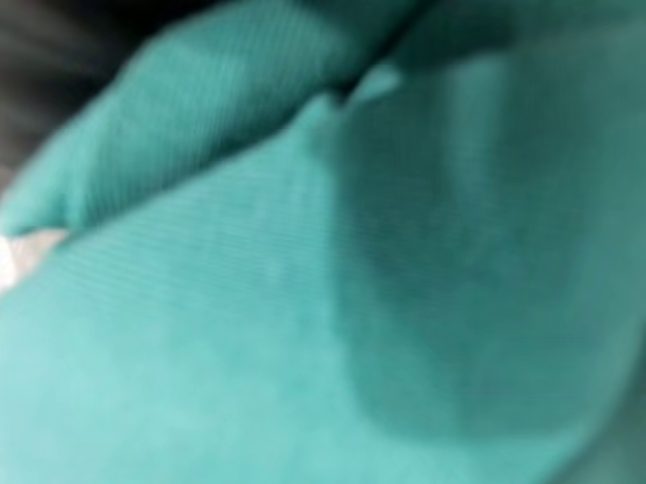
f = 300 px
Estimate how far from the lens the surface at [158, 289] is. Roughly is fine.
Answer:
0.06 metres
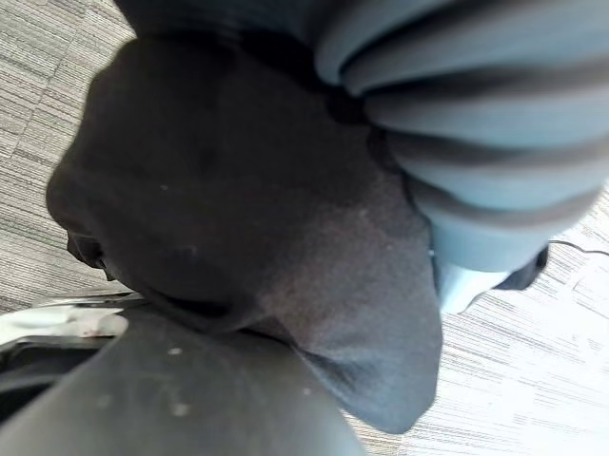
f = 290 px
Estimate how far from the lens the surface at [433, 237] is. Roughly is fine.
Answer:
0.08 metres
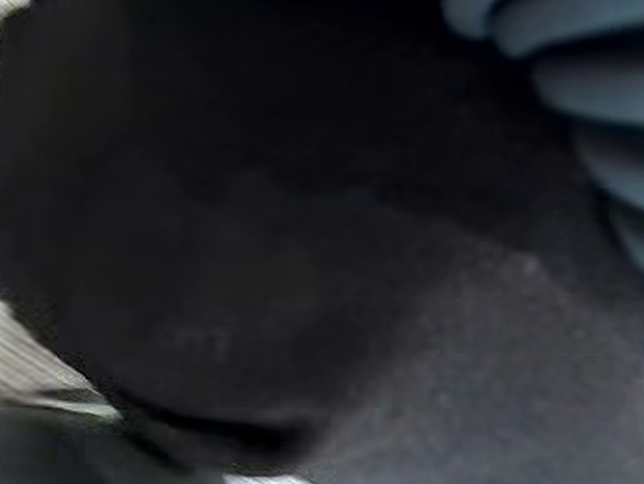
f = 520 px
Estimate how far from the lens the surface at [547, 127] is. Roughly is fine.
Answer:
0.08 metres
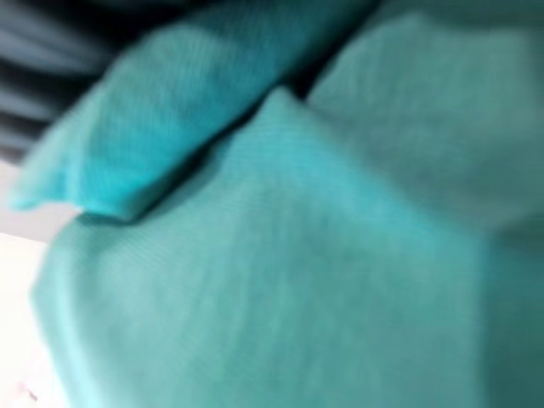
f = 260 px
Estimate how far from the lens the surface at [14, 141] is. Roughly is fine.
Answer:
0.06 metres
